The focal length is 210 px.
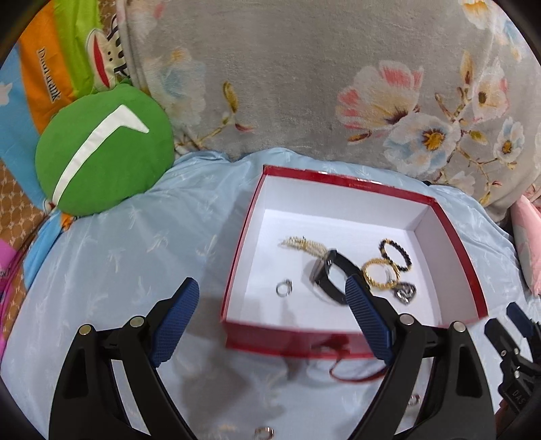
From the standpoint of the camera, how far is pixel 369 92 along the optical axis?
0.319 metres

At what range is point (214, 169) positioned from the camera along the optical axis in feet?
1.364

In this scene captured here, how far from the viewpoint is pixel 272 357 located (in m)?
0.195

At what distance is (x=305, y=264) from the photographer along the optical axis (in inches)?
11.54

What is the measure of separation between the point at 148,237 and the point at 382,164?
539 millimetres

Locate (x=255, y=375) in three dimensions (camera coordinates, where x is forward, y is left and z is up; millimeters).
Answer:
(178, 17, -168)

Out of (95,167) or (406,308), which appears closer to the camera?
(406,308)

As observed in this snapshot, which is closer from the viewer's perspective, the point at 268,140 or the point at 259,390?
the point at 259,390

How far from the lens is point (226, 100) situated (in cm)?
37.7

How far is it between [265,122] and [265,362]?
0.429 metres

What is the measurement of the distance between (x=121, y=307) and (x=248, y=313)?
0.583ft

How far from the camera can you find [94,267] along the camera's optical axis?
0.243 meters

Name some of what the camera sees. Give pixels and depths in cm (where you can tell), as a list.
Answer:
- red box (460, 255)
- red cord (356, 380)
- silver pendant (405, 291): 24.9 cm
- black bead bracelet (395, 254)
- gold bangle (380, 276)
- silver ring (283, 288)

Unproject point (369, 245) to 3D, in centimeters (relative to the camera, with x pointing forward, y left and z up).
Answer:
(32.7, -17.0, -4.5)

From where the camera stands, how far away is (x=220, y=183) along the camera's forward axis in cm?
38.2

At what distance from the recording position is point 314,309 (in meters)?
0.244

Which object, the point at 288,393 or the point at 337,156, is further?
the point at 337,156

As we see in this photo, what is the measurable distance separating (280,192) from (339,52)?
0.285 metres
